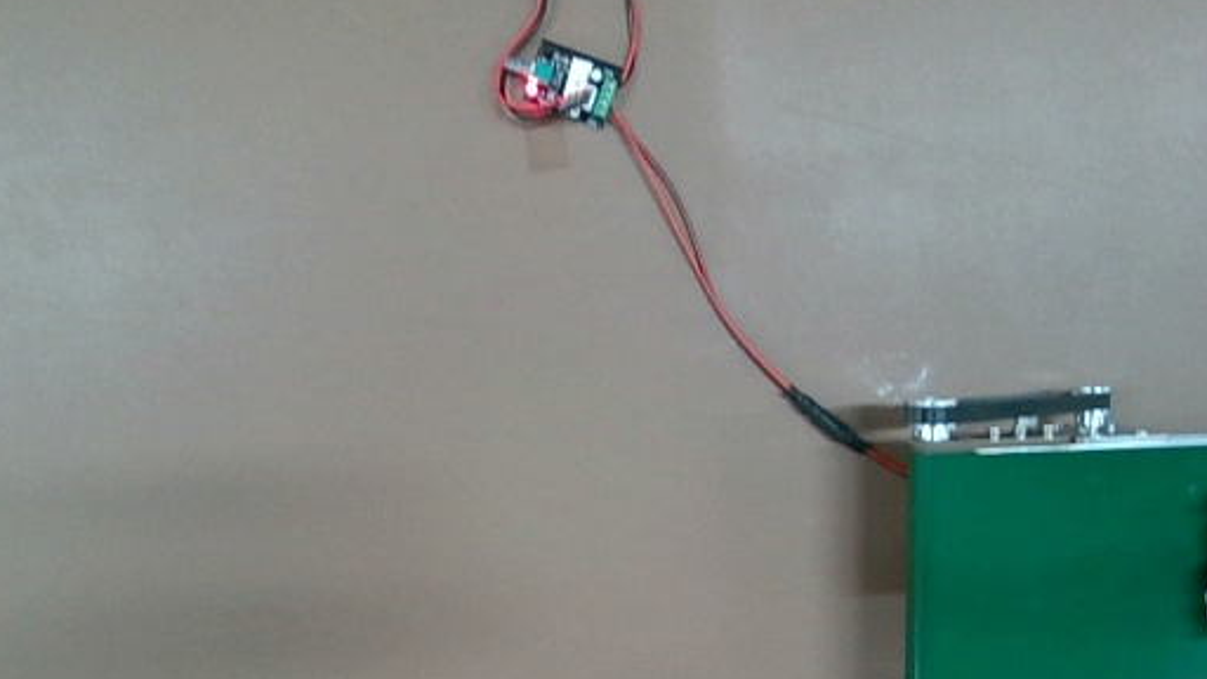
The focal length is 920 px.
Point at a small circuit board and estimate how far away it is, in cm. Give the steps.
Pixel: (566, 78)
Edges: (530, 69), (614, 100)
Span in pixels = √((614 − 530)² + (100 − 69)²) = 90 px
Real span ≈ 5.0 cm
Distance from the camera = focal length × real span / span in pixels = 920 × 5.0 / 90 = 51.1 cm
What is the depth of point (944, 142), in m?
0.521
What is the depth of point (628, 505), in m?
0.558
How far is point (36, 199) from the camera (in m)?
0.538
